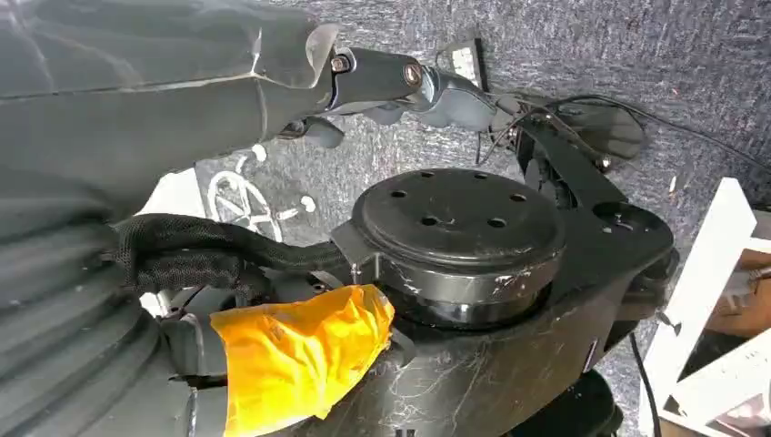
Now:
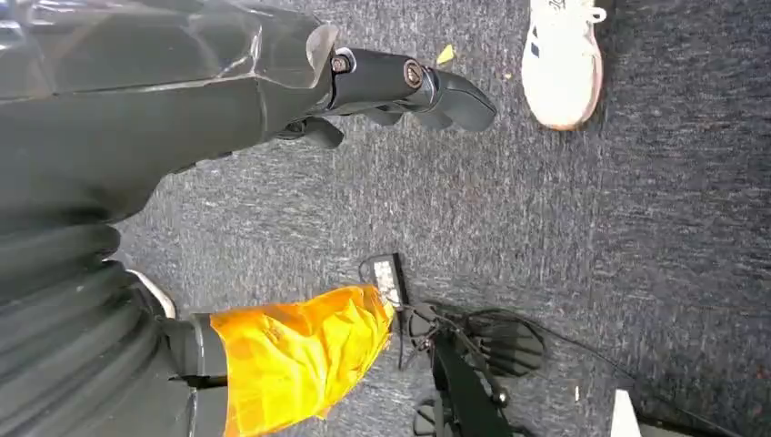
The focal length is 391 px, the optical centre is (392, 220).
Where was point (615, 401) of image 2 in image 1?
[718, 190]
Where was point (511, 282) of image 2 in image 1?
[616, 62]
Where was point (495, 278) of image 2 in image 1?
[596, 58]
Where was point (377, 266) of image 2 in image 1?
[457, 54]
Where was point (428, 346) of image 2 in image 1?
[509, 141]
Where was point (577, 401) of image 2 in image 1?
[671, 193]
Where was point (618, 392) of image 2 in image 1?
[725, 181]
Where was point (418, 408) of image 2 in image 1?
hidden
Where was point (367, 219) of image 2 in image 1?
[445, 1]
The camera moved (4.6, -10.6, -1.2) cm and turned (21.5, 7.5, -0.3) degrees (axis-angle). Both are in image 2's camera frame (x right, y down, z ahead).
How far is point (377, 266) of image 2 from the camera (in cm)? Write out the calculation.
In image 1: (457, 54)
Lens distortion: small
With the camera's turn undone = (457, 54) rotated by (-21.5, -7.5, 0.3) degrees = (402, 211)
Parallax in y = 211 − 266 = -55 px
Pixels from centre = 211 − 220 = -9 px
Depth = (focal length × move down − pixels from centre × move ahead) ÷ parallax = (391 × (-10.6) − (-9) × (-1.2)) ÷ (-55) = (-4144.6 − 10.8) ÷ (-55) = -4155.4 ÷ (-55) = 75.6 cm
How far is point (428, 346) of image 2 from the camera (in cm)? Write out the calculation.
In image 1: (509, 141)
Lens distortion: small
With the camera's turn undone = (509, 141) rotated by (-21.5, -7.5, 0.3) degrees = (454, 290)
Parallax in y = 290 − 346 = -56 px
Pixels from centre = 290 − 220 = 70 px
Depth = (focal length × move down − pixels from centre × move ahead) ÷ parallax = (391 × (-10.6) − 70 × (-1.2)) ÷ (-56) = (-4144.6 − (-84)) ÷ (-56) = -4060.6 ÷ (-56) = 72.5 cm
